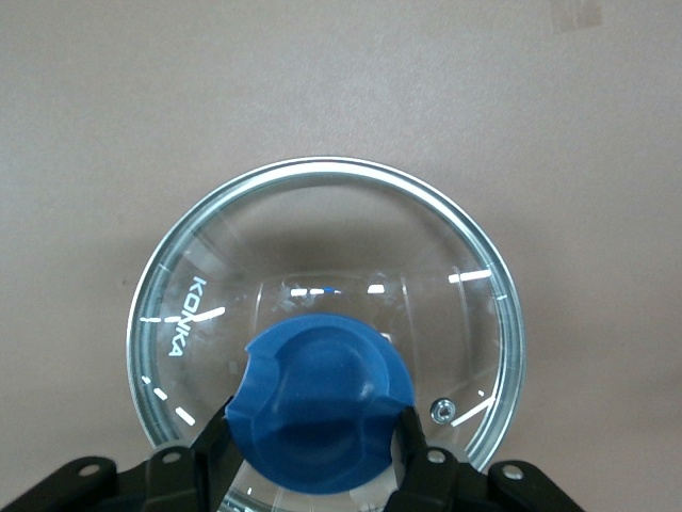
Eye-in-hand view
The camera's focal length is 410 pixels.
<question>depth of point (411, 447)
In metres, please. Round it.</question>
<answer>0.12m.</answer>
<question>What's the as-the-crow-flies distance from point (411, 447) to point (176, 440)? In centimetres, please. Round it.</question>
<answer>12cm.</answer>
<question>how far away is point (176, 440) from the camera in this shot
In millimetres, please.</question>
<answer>186mm.</answer>
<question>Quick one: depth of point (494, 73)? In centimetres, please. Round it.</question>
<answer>19cm.</answer>
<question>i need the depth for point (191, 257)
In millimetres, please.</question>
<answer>180mm.</answer>
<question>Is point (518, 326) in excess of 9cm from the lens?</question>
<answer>Yes.</answer>
